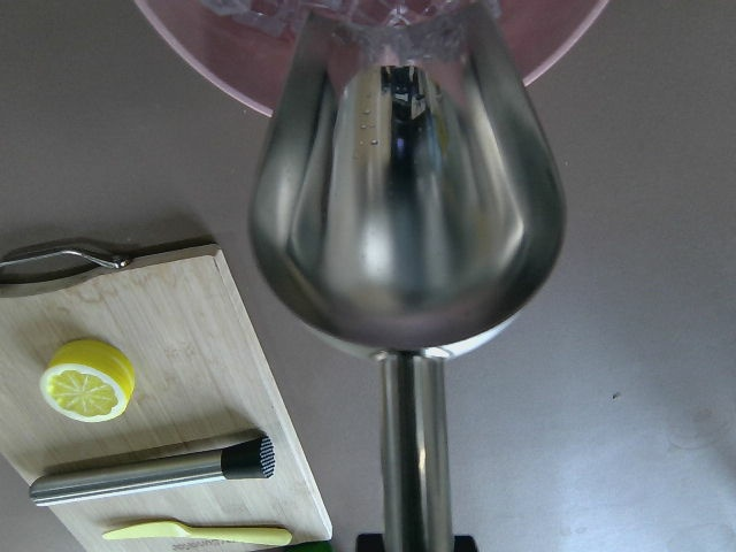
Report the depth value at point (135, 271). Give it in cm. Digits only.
34.7
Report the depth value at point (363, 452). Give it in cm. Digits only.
46.9
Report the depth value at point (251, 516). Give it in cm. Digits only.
48.8
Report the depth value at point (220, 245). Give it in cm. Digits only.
35.6
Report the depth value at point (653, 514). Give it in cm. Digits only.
53.1
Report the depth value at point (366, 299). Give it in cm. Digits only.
12.0
